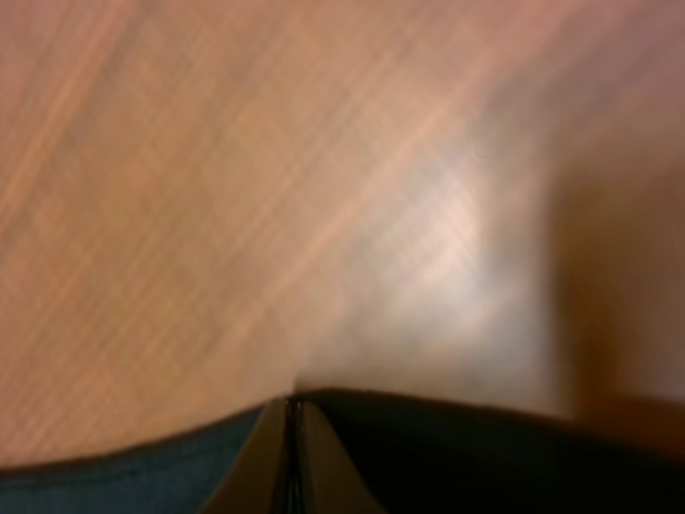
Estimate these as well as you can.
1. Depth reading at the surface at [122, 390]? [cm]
11.5 centimeters
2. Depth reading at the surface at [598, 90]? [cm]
7.6 centimeters
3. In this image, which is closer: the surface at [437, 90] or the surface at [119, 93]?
the surface at [437, 90]
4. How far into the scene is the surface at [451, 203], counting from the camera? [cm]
8.4 centimeters
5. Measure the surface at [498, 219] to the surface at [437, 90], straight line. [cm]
2.5 centimeters
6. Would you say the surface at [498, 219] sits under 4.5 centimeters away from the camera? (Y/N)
N
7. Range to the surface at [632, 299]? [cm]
7.6 centimeters
